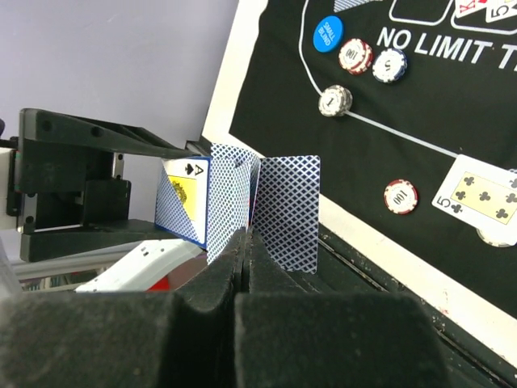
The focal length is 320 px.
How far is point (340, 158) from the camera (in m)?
0.45
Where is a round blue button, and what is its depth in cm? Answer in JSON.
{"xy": [329, 32], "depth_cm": 45.9}
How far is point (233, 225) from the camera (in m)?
0.20
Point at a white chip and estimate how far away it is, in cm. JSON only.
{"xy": [401, 197], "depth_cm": 38.5}
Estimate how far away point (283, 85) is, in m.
0.53
